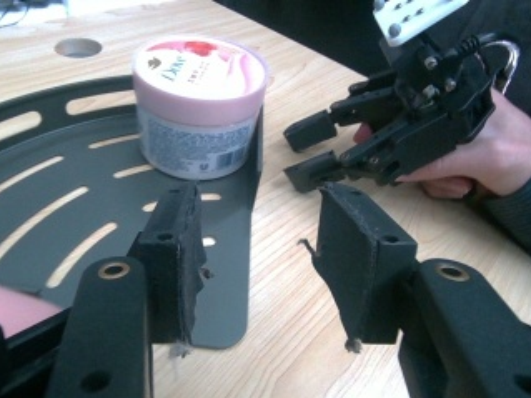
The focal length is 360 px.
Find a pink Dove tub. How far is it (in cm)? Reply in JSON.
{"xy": [200, 75], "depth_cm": 24.4}
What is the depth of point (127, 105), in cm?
31.5
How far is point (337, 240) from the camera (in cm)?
9.4
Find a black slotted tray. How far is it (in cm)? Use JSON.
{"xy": [57, 200], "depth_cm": 24.6}
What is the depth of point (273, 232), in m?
0.252
